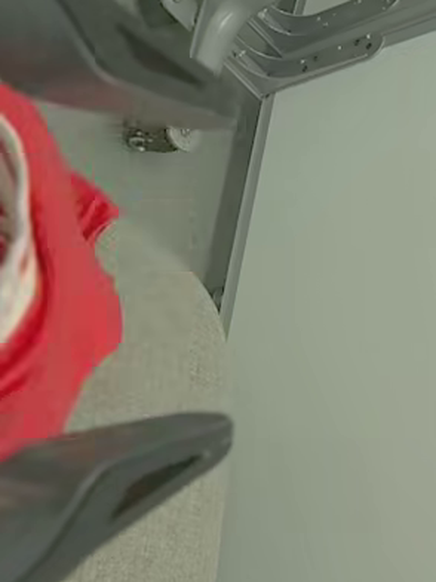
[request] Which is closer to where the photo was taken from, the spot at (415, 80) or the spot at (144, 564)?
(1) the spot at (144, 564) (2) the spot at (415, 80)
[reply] (1) the spot at (144, 564)
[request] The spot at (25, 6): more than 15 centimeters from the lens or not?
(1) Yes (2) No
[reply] (2) No
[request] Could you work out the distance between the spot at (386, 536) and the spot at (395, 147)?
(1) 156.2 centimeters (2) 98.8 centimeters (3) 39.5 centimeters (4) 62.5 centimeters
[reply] (3) 39.5 centimeters
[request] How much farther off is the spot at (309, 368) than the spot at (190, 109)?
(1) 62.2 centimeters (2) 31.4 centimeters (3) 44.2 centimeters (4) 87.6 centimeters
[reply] (1) 62.2 centimeters
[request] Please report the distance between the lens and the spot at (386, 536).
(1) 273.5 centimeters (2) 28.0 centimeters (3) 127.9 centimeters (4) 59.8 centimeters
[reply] (4) 59.8 centimeters
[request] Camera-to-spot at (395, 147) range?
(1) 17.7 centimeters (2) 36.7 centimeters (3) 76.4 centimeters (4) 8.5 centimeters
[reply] (3) 76.4 centimeters
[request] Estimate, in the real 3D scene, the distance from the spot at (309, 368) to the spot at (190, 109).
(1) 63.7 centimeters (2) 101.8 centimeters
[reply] (1) 63.7 centimeters
